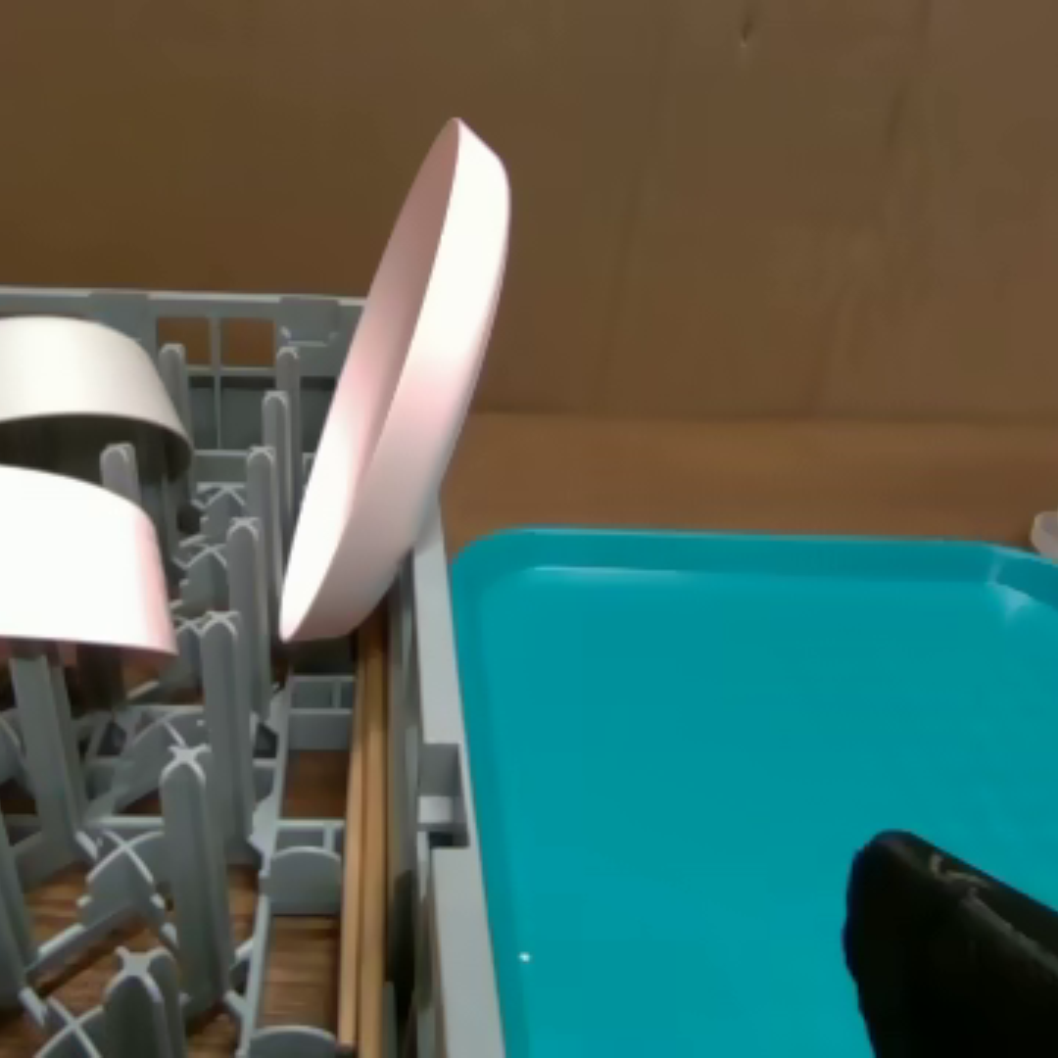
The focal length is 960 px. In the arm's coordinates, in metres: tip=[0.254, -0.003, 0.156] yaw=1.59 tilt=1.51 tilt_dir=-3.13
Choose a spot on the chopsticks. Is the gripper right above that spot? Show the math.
Chopsticks: at (368, 853)
Going straight down, the gripper lands: below the image
Error right in the image ≈ 0.000 m
Error up in the image ≈ 0.112 m
Image right, in the arm's axes = (cos(yaw), sin(yaw)) = (cos(1.59), sin(1.59)) = (-0.019, 1.000)
Image up, in the arm's axes = (-sin(yaw), cos(yaw)) = (-1.000, -0.019)
Move = error right * image right + error up * image up = 0.000 * (-0.019, 1.000) + 0.112 * (-1.000, -0.019) = (-0.112, -0.002) m
New position = tip + move = (0.254, -0.003) + (-0.112, -0.002) = (0.142, -0.005) m
Length of the move = sqrt((-0.112)^2 + (-0.002)^2) = 0.112 m
Lined up (within 0.02 m)? 0.112 >= 0.02, so no
